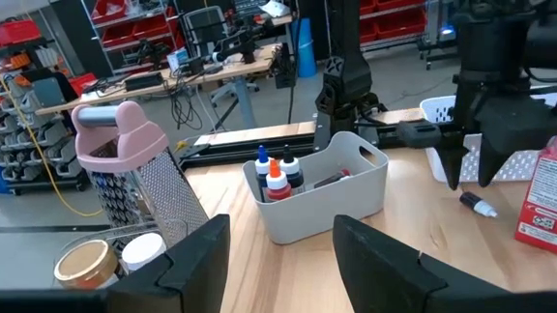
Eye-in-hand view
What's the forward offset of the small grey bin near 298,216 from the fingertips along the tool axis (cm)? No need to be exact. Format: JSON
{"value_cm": 28}

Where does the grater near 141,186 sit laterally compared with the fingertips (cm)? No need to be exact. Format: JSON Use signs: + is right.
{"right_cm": -15}

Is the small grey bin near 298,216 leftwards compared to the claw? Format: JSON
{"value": false}

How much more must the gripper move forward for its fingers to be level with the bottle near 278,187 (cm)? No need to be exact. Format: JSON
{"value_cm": 29}

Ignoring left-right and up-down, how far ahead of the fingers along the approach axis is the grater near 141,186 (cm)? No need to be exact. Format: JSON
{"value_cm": 25}

